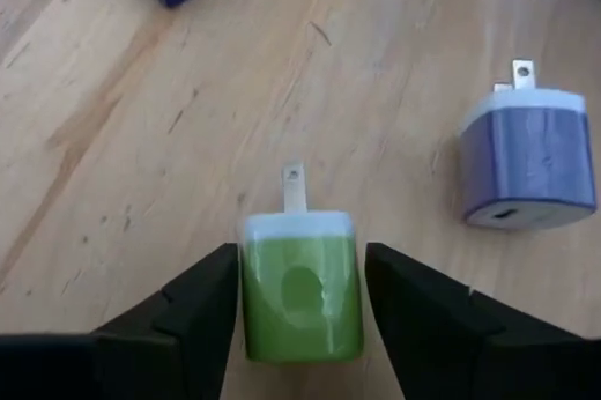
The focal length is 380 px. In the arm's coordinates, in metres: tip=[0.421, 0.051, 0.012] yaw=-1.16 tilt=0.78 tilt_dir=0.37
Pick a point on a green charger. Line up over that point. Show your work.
Green charger: at (301, 295)
Spot straight below the gripper: (301, 258)
Offset right in the picture ≈ -0.003 m
Offset up in the picture ≈ -0.014 m
Picture right, in the arm's axes = (cos(yaw), sin(yaw)) = (cos(-1.16), sin(-1.16)) = (0.399, -0.917)
Picture up, in the arm's axes = (-sin(yaw), cos(yaw)) = (0.917, 0.399)
Move = offset right · picture right + offset up · picture up = -0.003 · (0.399, -0.917) + (-0.014) · (0.917, 0.399) = (-0.014, -0.003) m
Goal = tip + move = (0.421, 0.051) + (-0.014, -0.003) = (0.407, 0.048) m
Length of the move = √((-0.014)² + (-0.003)²) = 0.014 m
Lined up before the move (within 0.02 m)? 0.014 < 0.02, so yes
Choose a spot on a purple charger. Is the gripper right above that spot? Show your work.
Purple charger: at (528, 157)
Spot straight below the gripper: (301, 258)
Offset right in the picture ≈ 0.058 m
Offset up in the picture ≈ 0.021 m
Picture right, in the arm's axes = (cos(yaw), sin(yaw)) = (cos(-1.16), sin(-1.16)) = (0.399, -0.917)
Picture up, in the arm's axes = (-sin(yaw), cos(yaw)) = (0.917, 0.399)
Move = offset right · picture right + offset up · picture up = 0.058 · (0.399, -0.917) + 0.021 · (0.917, 0.399) = (0.042, -0.045) m
Goal = tip + move = (0.421, 0.051) + (0.042, -0.045) = (0.463, 0.006) m
Length of the move = √(0.042² + (-0.045)²) = 0.062 m
Lined up (within 0.02 m)? 0.062 ≥ 0.02, so no
